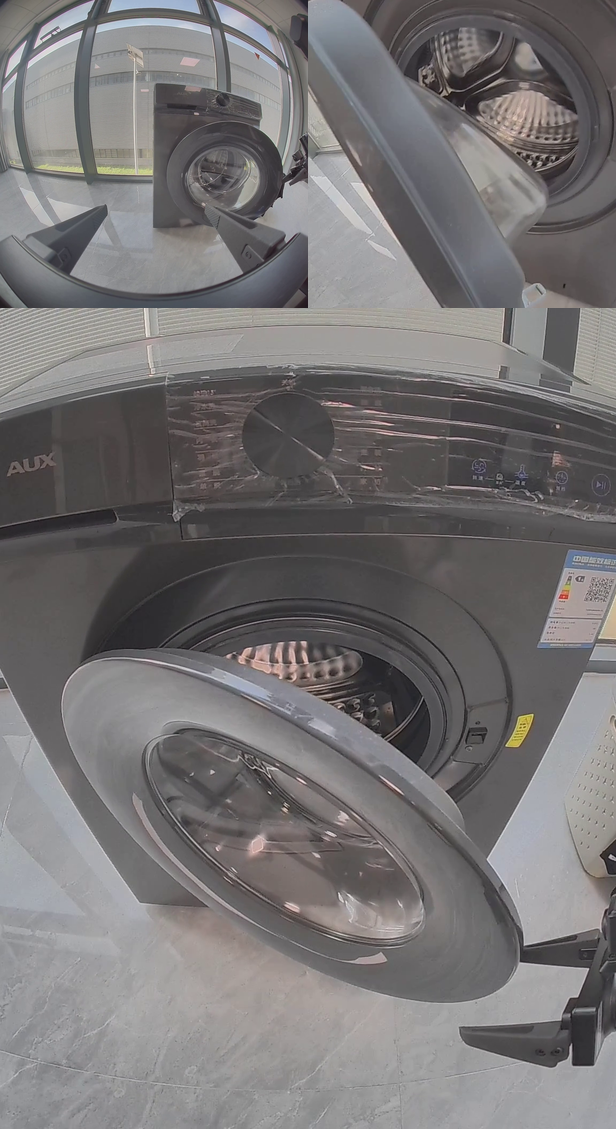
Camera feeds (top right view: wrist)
The z-distance from the camera to the spot at (320, 252) is 913 millimetres.
Of the spot at (474, 72) and the spot at (322, 145), the camera is farther from the spot at (322, 145).
Going straight from the spot at (341, 264) to the spot at (474, 72) covers 874 millimetres.
In this image, the depth of the spot at (495, 80) is roughly 633 millimetres.
